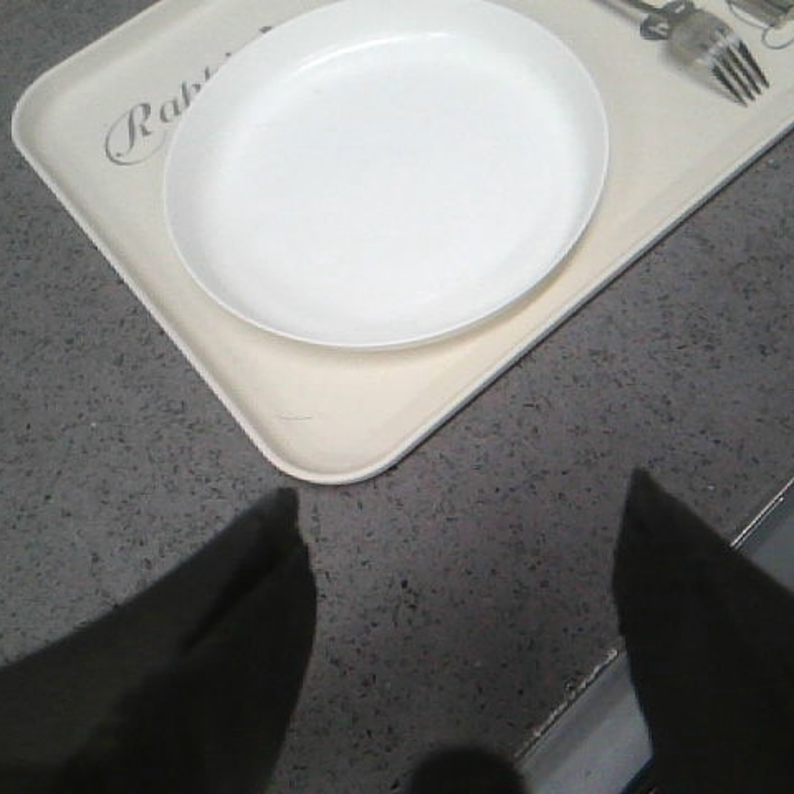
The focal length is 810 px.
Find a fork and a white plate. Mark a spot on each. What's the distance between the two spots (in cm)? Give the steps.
Fork: at (703, 42), depth ≈ 34.8 cm
White plate: at (387, 169), depth ≈ 35.0 cm
Gap in the image plane ≈ 14.5 cm
Depth gap = 35.0 - 34.8 = 0.2 cm
Total distance = √(gap in the image plane² + depth gap²) = √(14.5² + 0.2²) = 14.5 cm
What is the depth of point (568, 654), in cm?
25.8
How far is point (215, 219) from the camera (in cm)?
34.5
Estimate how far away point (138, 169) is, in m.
0.369
